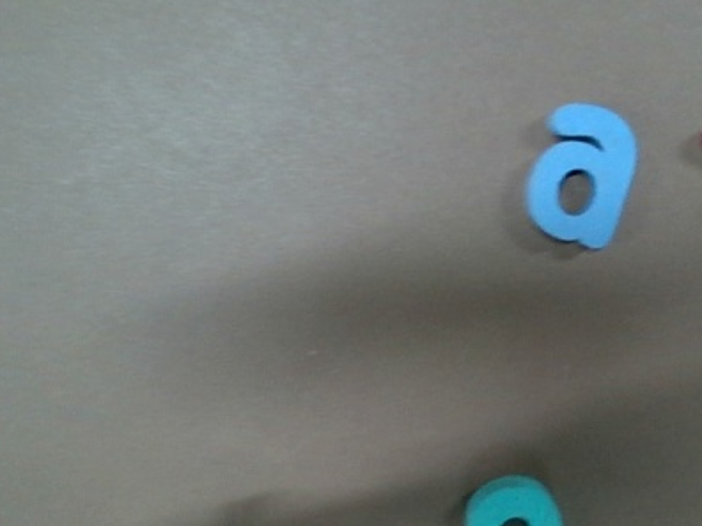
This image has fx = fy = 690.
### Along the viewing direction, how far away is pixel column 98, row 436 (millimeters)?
179

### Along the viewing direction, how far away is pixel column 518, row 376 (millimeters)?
174

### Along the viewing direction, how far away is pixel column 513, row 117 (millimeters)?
169

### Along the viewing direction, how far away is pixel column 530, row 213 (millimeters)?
168

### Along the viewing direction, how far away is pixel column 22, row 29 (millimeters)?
172

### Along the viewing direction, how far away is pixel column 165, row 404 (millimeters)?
178

